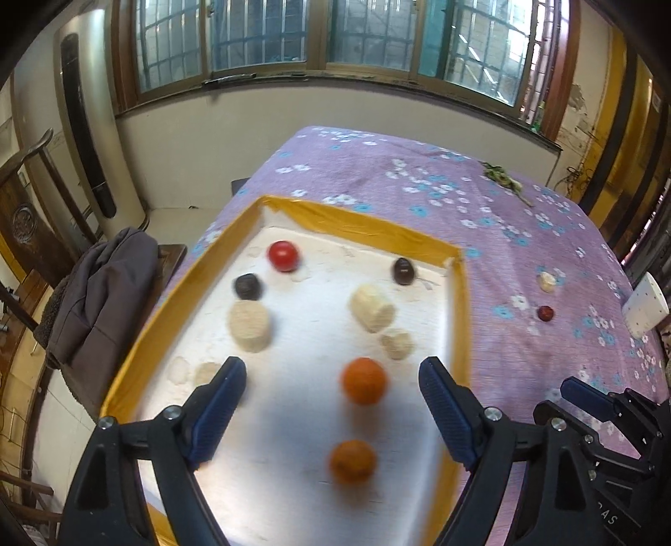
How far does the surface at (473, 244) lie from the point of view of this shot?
The photo places the surface at (473, 244) at a depth of 30.9cm.
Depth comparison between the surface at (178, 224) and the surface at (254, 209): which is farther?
Ranking the surface at (178, 224) and the surface at (254, 209) by depth, the farther comes out as the surface at (178, 224).
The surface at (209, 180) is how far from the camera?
The surface at (209, 180) is at a depth of 138.7cm.
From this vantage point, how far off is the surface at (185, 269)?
The camera's distance to the surface at (185, 269) comes out to 25.1cm.
